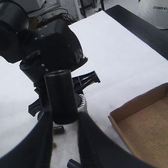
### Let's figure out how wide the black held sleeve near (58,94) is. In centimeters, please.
1.7 centimeters

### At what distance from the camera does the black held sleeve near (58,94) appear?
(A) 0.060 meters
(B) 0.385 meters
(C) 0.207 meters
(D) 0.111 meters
D

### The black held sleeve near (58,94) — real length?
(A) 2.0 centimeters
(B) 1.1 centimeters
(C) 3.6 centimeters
C

